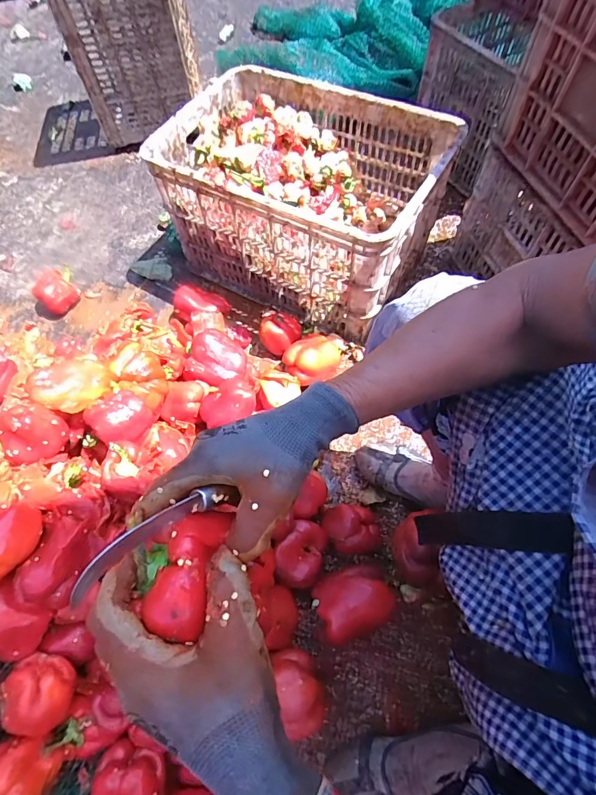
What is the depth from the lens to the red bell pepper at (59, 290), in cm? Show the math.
Opposite edges: (39, 274), (70, 310)
Real span parallel to the image plane ≈ 11.5 cm
Span in pixels = √((70 - 39)² + (310 - 274)²) = 48 px
Focal length ≈ 410 px
Distance = focal length · real span / span in pixels = 410 · 11.5 / 48 = 98.2 cm
